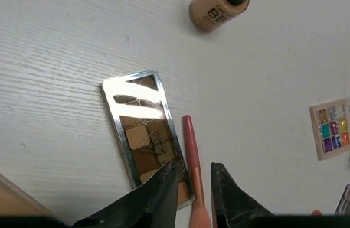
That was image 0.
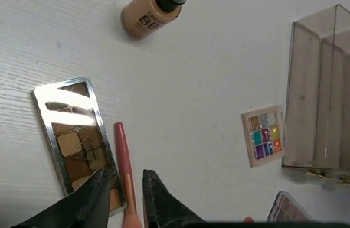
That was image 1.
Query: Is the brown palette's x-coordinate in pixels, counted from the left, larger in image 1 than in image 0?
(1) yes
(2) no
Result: (2) no
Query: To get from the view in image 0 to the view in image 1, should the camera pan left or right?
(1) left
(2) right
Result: (2) right
